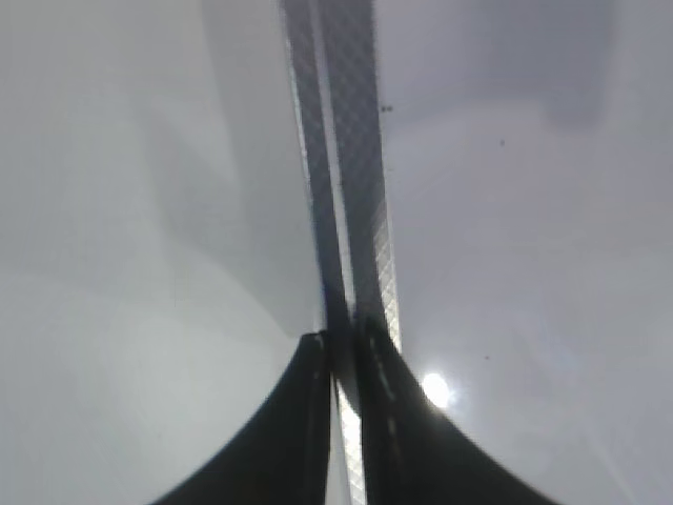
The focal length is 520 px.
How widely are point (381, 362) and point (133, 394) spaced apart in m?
0.065

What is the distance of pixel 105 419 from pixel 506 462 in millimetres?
103

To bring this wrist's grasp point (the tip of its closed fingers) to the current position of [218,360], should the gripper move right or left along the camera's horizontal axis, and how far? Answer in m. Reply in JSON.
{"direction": "left", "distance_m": 0.031}

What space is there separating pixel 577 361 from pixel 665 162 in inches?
1.99

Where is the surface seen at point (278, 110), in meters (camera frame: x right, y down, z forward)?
(-0.012, -0.025, 0.105)

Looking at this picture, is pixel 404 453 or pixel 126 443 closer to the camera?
pixel 404 453

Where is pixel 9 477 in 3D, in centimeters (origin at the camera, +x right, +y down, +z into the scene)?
(-8.2, 6.1, 13.1)

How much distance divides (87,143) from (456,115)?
0.074 metres

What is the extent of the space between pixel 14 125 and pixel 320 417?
7.9 centimetres

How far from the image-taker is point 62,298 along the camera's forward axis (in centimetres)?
11.5

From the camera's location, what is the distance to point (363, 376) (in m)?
0.099

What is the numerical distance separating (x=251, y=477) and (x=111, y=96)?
75 millimetres

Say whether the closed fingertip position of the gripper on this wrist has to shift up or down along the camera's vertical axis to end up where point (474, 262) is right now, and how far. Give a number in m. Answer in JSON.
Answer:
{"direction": "up", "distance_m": 0.029}

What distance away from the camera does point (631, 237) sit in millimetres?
112

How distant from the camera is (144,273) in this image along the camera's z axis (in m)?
0.115

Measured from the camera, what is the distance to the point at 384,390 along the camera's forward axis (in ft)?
0.295

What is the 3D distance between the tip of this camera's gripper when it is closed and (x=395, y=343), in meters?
0.015

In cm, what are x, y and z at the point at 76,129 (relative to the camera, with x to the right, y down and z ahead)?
(-5.1, -2.1, 10.2)

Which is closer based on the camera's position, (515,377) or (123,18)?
(123,18)

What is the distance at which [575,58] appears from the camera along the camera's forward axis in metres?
0.098

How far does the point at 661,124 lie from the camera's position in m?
0.103

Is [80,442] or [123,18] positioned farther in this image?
[80,442]

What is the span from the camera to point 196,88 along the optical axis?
0.102 metres

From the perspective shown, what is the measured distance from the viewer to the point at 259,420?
8.2cm

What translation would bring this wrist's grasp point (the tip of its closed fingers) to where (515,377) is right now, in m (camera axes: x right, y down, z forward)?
(0.042, 0.000, 0.009)
